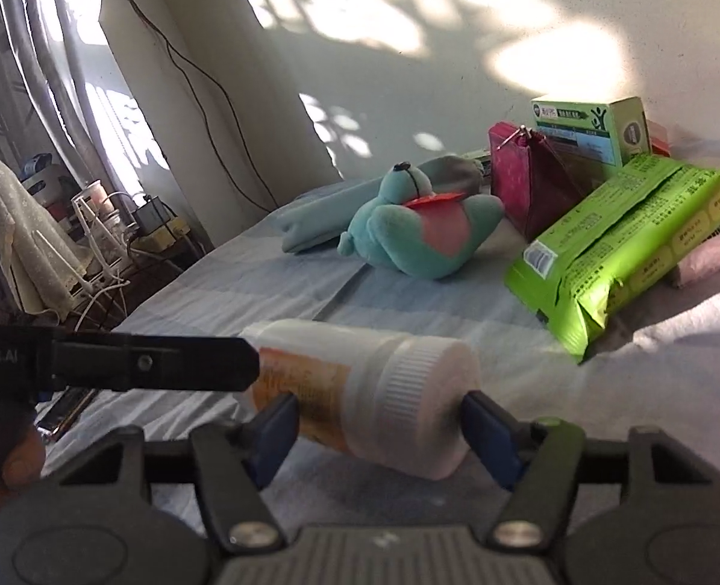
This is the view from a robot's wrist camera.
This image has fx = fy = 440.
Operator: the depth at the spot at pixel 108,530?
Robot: 5.2 cm
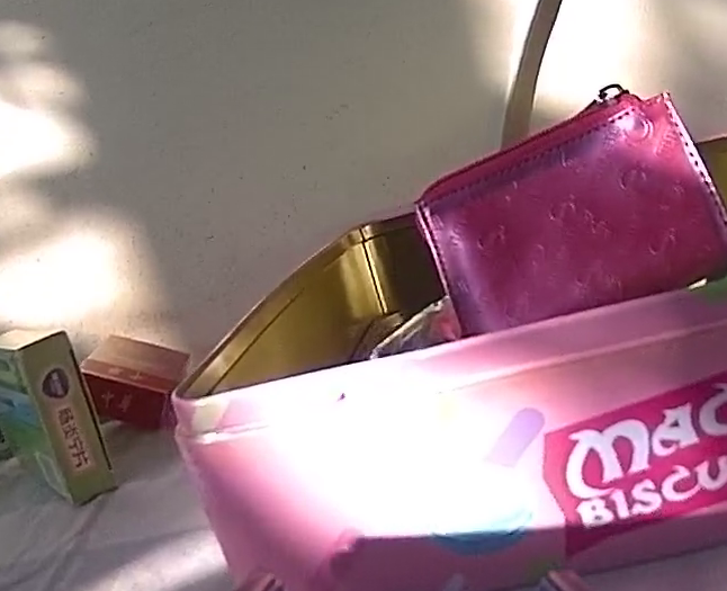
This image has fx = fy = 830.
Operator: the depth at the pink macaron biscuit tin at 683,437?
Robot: 19.5 cm
